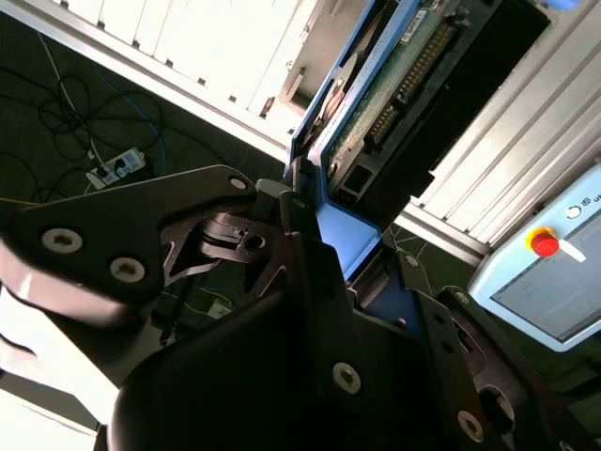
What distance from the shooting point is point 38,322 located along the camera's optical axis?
0.215 ft

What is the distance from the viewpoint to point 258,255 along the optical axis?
0.113 meters

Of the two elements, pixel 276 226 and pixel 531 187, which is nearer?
pixel 276 226

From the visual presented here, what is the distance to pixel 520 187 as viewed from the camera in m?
0.478

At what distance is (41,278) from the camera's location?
0.062 meters

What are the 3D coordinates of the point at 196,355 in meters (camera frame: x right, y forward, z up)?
(-0.018, 0.064, -0.023)

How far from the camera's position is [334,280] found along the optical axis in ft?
0.291

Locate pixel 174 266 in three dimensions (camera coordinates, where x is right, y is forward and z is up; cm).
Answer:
(-3.4, 10.0, -1.1)

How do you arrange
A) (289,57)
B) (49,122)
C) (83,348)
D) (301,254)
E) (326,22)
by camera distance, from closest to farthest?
(83,348) → (301,254) → (326,22) → (289,57) → (49,122)

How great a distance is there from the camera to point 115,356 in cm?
6.4

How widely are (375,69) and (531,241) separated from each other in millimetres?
440

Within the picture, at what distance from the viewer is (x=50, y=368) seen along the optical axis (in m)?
0.070

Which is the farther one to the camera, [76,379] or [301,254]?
[301,254]

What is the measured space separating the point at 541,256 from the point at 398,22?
1.460 feet

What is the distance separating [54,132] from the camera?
4.279 ft

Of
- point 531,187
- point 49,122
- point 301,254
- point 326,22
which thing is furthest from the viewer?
point 49,122

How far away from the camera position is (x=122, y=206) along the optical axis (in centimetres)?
8.1

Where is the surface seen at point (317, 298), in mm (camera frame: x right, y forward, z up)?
(4, 80, -16)

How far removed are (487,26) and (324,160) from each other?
7.3cm

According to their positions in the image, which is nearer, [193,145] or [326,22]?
[326,22]

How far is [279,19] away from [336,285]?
38.3 cm

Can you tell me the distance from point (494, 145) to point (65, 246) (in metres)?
0.488

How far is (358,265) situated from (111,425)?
0.321 ft
